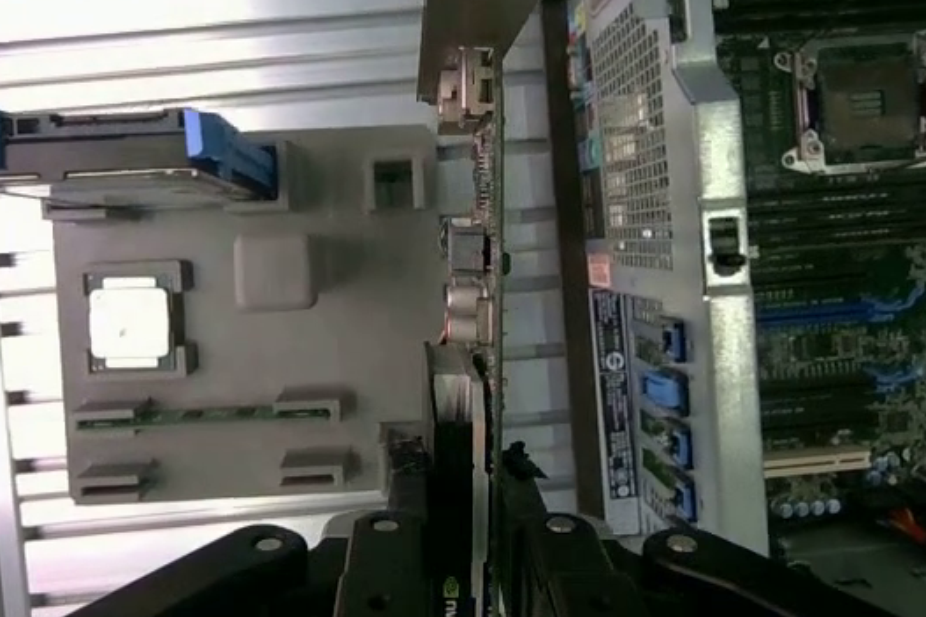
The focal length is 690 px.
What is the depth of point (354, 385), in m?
0.397
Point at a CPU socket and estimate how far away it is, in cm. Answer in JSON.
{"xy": [870, 90], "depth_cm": 38.5}
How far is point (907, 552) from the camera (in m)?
0.355
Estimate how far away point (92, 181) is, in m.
0.249
